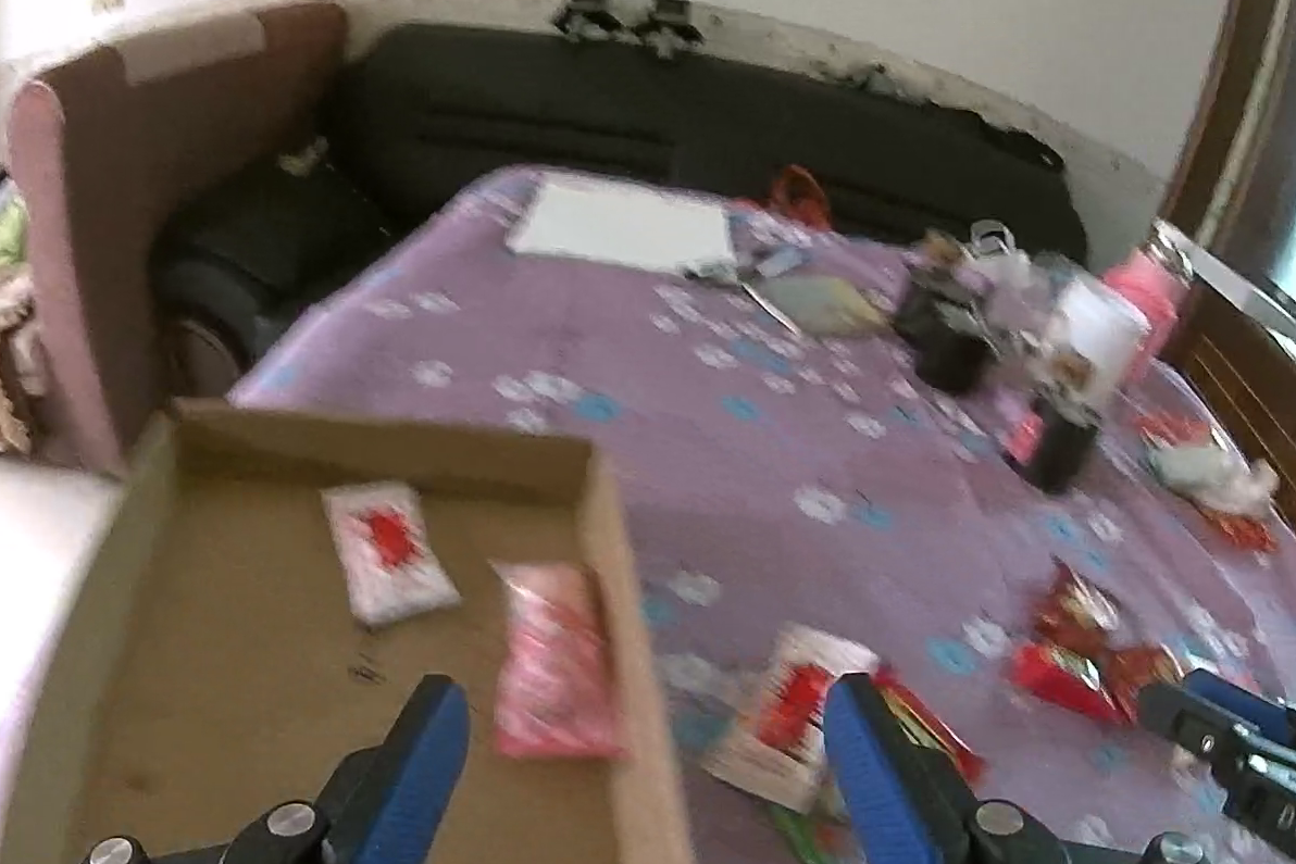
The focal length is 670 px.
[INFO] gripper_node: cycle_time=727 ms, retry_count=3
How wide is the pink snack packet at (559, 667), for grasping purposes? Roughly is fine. 38 mm
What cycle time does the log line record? 727 ms
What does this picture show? A robot's blue-padded gripper fingers are in front of an open cardboard box holding two packets, beside a purple flowered cloth scattered with packets and other items, with a dark sofa behind.
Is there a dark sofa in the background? Yes, a dark sofa stands against the wall at the back.
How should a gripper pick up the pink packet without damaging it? Grip it gently across its narrow sides so the soft wrapper isn't crushed or torn.
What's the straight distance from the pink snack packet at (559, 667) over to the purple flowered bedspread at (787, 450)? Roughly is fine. 207 mm
